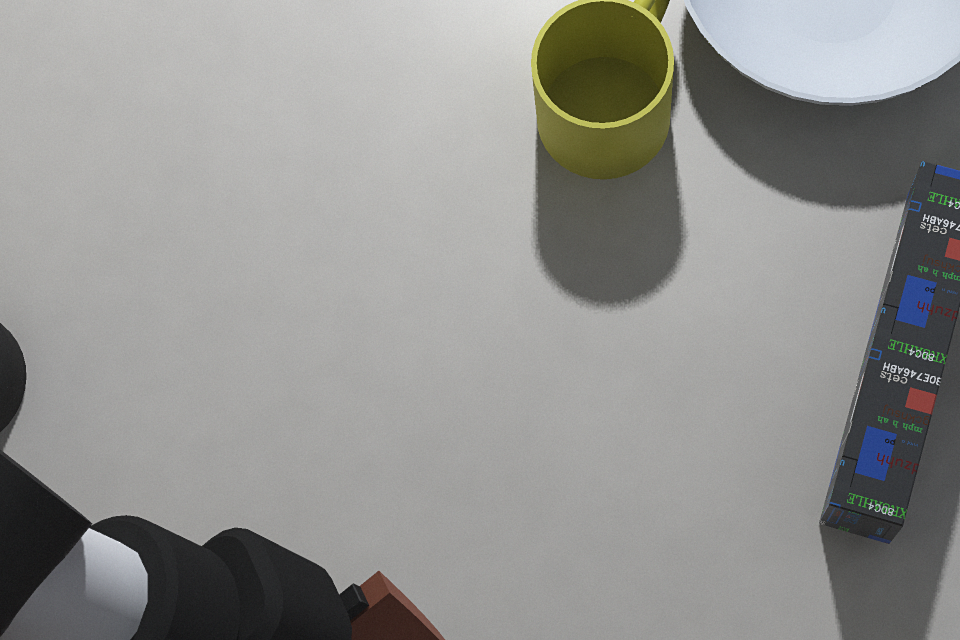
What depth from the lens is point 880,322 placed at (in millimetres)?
1022

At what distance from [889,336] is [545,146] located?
0.729 ft

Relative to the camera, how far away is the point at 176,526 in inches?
42.24

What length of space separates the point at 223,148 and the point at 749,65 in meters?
0.30

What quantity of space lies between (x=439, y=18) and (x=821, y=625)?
0.40 meters

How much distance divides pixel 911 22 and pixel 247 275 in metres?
0.40

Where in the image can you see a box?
(901, 364)

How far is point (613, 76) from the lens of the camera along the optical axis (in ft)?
3.68

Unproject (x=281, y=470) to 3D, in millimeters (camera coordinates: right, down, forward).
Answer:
(-107, 81, 1077)

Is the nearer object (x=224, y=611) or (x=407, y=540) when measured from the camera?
(x=224, y=611)

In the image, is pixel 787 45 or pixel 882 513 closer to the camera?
pixel 882 513

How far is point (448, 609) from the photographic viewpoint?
105.1cm

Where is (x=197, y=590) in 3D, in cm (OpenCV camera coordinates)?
(-10.0, 9.6, 71.1)

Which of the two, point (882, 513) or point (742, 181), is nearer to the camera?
point (882, 513)

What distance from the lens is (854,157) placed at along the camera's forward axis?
1.10 metres

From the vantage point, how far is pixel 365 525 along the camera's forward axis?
3.498 feet

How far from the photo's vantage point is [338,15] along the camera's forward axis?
1.15m

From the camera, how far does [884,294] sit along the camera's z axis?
3.410 feet
